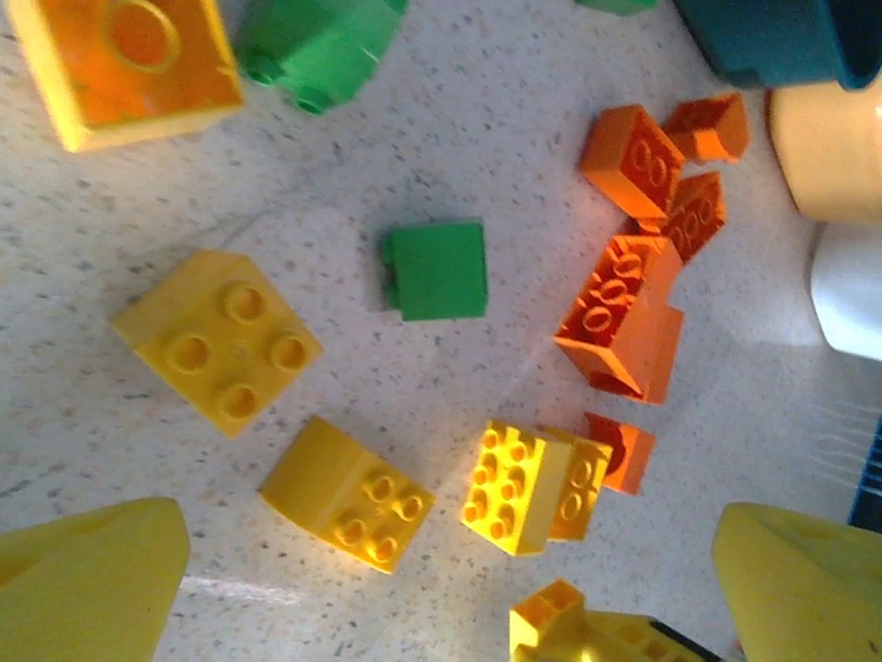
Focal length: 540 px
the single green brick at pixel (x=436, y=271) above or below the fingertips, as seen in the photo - above
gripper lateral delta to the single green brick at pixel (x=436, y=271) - left: 0.005m
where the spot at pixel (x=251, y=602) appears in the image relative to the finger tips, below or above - below
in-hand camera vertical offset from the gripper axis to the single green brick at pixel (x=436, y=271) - up: 0.010m
